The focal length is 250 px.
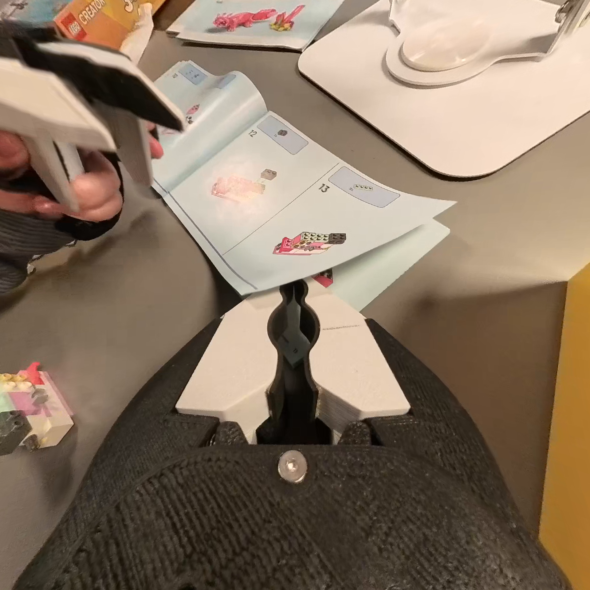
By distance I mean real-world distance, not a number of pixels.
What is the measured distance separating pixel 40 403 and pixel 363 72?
349 mm

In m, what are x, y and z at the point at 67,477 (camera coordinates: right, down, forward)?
(-0.141, 0.113, 0.153)

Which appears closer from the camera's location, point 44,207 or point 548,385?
point 548,385

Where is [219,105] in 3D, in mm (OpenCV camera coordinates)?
(-65, -164, 214)

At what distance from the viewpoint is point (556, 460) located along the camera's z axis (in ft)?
0.319

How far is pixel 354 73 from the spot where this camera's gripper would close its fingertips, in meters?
0.199

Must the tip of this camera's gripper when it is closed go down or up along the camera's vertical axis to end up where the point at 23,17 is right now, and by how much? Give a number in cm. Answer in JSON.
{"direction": "up", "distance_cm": 34.3}

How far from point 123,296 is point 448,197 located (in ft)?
0.804

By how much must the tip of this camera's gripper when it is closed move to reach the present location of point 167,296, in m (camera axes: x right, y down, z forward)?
(-0.095, 0.015, 0.031)

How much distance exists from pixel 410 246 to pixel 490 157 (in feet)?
0.259

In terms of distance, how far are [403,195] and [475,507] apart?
16.5 centimetres

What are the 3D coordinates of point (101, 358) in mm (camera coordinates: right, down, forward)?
(-140, 46, 179)

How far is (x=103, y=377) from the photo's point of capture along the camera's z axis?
173 millimetres

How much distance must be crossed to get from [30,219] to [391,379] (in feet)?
0.807

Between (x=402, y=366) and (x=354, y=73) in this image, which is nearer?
(x=402, y=366)

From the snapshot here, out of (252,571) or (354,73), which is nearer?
(252,571)

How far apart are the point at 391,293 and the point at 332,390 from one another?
93 millimetres

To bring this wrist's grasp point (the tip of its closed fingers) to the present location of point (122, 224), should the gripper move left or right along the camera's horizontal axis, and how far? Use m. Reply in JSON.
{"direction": "left", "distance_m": 0.157}

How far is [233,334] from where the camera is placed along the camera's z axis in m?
0.089

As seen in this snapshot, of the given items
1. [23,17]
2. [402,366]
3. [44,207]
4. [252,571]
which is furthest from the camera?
[23,17]

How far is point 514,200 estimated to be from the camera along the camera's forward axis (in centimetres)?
14.8

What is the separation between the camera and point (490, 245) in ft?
0.465

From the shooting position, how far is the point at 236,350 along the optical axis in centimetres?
8.3

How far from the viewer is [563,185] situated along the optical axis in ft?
0.472

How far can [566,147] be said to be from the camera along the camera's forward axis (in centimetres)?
15.2

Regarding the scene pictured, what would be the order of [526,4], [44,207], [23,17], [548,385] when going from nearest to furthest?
[548,385] < [44,207] < [526,4] < [23,17]

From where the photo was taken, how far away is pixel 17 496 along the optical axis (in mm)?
157
